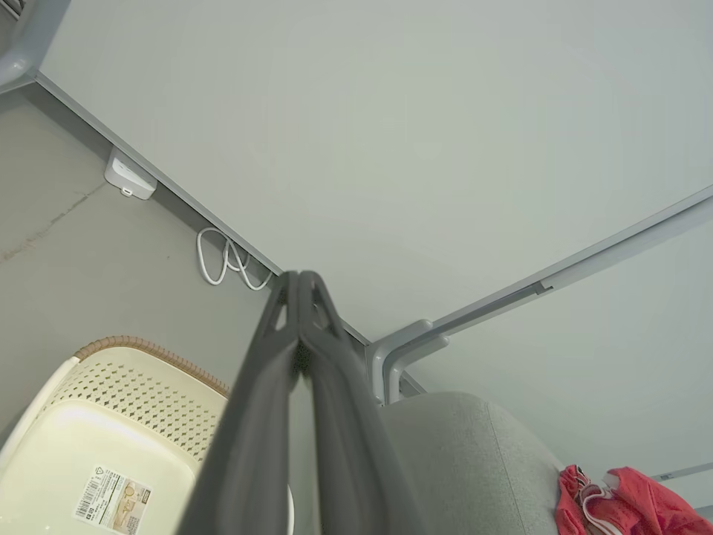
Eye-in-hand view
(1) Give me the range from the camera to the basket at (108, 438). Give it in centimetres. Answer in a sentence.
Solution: In this image, the depth of the basket at (108, 438) is roughly 43.1 centimetres.
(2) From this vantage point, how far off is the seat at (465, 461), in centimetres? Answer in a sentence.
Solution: In camera coordinates, the seat at (465, 461) has a depth of 57.6 centimetres.
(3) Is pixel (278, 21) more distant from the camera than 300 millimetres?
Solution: yes
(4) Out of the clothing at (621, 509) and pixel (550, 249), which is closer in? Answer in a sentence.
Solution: Of pixel (550, 249) and the clothing at (621, 509), the one nearer the lens is the clothing at (621, 509).
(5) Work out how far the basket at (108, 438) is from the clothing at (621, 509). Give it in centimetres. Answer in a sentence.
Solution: From the basket at (108, 438) to the clothing at (621, 509) it is 70.3 centimetres.
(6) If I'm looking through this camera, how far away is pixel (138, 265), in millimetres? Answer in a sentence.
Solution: Along the camera's viewing axis, pixel (138, 265) is 607 millimetres out.
